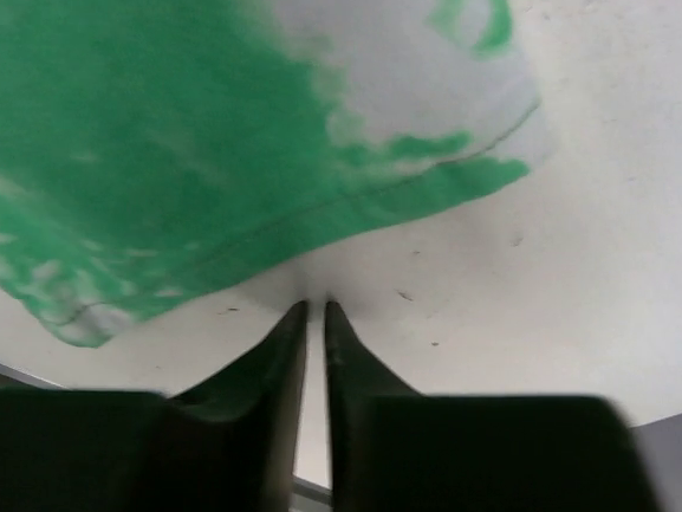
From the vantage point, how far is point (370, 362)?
0.308 ft

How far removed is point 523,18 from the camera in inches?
3.38

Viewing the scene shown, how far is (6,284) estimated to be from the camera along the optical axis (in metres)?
0.133

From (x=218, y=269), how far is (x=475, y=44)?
0.085 meters

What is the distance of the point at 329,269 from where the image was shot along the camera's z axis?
5.20 inches

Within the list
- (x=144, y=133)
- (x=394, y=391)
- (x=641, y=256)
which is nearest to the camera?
(x=394, y=391)

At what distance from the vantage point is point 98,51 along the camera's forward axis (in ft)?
0.287

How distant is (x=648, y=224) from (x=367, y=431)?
12.2cm

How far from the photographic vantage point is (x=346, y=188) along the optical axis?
11.2 centimetres

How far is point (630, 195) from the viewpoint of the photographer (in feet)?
0.380

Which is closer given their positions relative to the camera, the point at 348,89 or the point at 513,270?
the point at 348,89

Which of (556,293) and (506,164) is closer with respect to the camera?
(506,164)

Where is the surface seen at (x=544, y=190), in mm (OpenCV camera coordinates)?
(50, -16, 114)

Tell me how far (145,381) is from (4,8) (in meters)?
0.130

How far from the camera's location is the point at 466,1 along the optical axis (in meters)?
0.084

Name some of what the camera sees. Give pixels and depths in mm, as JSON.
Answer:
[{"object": "leg hem", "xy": [345, 212], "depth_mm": 117}]

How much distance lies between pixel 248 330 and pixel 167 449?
0.398ft

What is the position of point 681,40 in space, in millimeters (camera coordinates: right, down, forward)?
(66, -41, 89)
